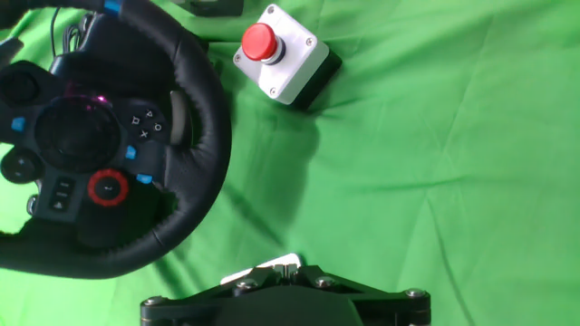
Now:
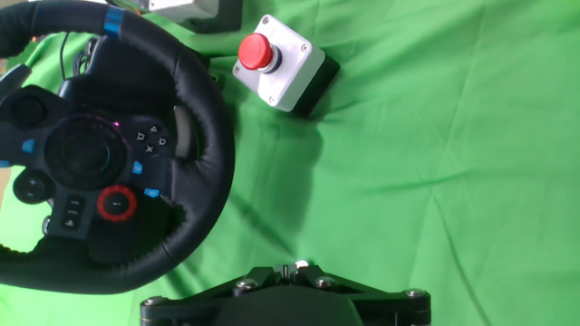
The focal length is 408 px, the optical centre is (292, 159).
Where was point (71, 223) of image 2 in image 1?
[59, 205]
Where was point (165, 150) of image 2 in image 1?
[160, 136]
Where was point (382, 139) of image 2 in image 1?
[380, 139]
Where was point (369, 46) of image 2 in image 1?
[373, 44]
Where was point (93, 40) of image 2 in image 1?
[89, 16]
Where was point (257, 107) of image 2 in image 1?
[255, 96]
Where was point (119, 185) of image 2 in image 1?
[111, 169]
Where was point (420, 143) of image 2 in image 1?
[417, 145]
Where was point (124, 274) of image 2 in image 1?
[112, 260]
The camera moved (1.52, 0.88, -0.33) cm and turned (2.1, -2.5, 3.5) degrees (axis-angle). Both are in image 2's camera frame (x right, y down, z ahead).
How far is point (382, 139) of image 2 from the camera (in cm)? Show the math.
Same point in image 1: (380, 139)
Lens distortion: small
With the camera's turn undone = (380, 139) rotated by (-2.1, 2.5, -3.5) degrees = (398, 148)
Disparity in x = 398 − 382 = 16 px
Pixels from centre = 398 − 292 = 106 px
Depth = (focal length × move right − pixels from centre × move ahead) / disparity = (408 × 1.52 − 106 × (-0.33)) / 16 = (620.16 − (-34.98)) / 16 = 655.14 / 16 = 40.9 cm
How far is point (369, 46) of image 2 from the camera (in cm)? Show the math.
Same point in image 1: (373, 44)
Lens distortion: small
With the camera's turn undone = (373, 44) rotated by (-2.1, 2.5, -3.5) degrees = (384, 54)
Disparity in x = 384 − 369 = 15 px
Pixels from centre = 384 − 292 = 92 px
Depth = (focal length × move right − pixels from centre × move ahead) / disparity = (408 × 1.52 − 92 × (-0.33)) / 15 = (620.16 − (-30.36)) / 15 = 650.52 / 15 = 43.4 cm
